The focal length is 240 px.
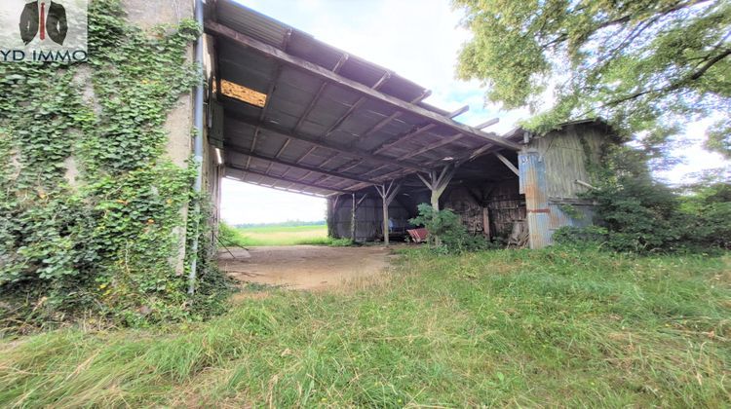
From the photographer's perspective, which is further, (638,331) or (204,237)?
(204,237)

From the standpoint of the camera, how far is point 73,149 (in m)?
2.39

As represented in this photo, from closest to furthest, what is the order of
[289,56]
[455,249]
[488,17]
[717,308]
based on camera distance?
[717,308] < [289,56] < [488,17] < [455,249]

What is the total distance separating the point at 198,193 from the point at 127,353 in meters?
1.62

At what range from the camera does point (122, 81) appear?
2.58 meters

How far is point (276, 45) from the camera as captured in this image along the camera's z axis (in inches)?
141

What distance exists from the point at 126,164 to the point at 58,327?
63.0 inches

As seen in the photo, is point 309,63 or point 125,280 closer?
point 125,280

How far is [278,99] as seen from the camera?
16.9 feet

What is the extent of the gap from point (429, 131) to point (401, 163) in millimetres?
2313

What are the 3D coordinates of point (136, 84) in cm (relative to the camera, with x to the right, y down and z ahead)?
(-250, -132, 262)

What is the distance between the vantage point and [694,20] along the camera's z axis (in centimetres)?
475

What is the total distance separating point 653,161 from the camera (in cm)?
641

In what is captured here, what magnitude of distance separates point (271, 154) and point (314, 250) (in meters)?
4.41

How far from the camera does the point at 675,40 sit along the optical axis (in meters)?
5.02

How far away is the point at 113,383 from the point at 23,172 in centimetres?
228

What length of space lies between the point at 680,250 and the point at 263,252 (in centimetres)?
1186

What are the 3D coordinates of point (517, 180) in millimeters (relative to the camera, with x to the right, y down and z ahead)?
(6357, -1002, 10039)

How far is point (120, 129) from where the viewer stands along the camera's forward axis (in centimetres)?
252

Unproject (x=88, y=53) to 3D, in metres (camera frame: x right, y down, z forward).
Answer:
(-2.91, -1.59, 2.51)

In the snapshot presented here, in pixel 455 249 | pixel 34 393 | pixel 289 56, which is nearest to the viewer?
pixel 34 393

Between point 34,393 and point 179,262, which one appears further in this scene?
point 179,262

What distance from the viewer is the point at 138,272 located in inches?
96.1
